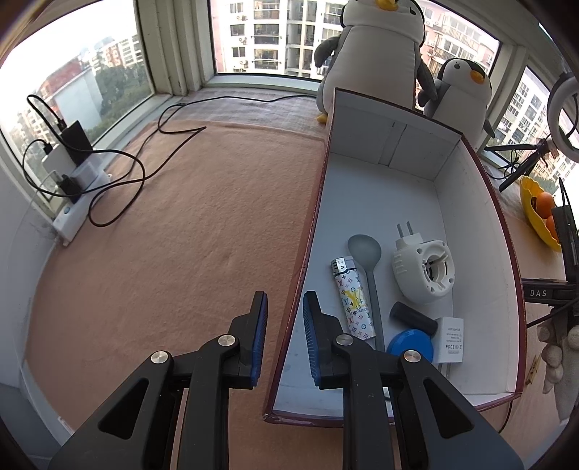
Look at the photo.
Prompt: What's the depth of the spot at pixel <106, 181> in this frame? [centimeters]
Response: The spot at pixel <106, 181> has a depth from the camera of 26.1 cm.

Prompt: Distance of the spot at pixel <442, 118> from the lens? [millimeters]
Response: The spot at pixel <442, 118> sits 284 mm from the camera.

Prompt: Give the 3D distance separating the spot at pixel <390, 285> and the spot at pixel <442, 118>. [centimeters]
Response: As the crow flies, the spot at pixel <390, 285> to the spot at pixel <442, 118> is 33.0 cm.

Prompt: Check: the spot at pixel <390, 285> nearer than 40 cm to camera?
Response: yep

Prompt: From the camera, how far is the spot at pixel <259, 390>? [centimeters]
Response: From the viewpoint of this photo, the spot at pixel <259, 390> is 15.7 cm away.

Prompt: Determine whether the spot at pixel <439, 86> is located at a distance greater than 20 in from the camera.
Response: nope

